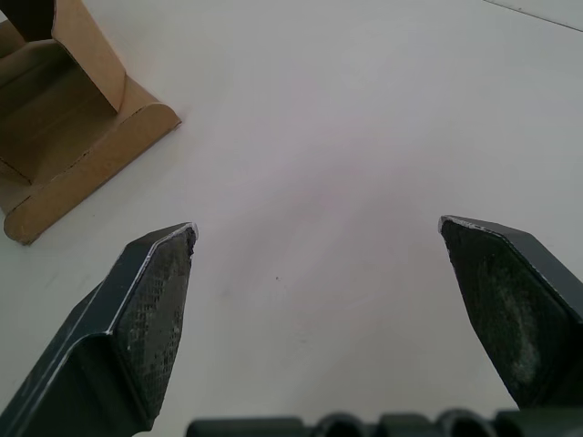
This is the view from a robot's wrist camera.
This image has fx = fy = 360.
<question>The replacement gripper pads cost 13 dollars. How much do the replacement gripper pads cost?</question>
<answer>The replacement gripper pads cost 13 dollars.</answer>
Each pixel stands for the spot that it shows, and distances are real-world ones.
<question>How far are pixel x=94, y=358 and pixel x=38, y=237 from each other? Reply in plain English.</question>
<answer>~0.156 m</answer>
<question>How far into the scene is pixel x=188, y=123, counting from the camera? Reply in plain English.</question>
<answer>Its depth is about 0.201 m.</answer>
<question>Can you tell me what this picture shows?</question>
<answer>Two dark gripper fingers reach over a mostly bare, pale surface, with part of an open brown cardboard box at the upper left.</answer>
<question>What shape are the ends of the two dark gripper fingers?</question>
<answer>They narrow toward blunt, angled tips.</answer>
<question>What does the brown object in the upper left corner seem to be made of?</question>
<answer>Cardboard</answer>
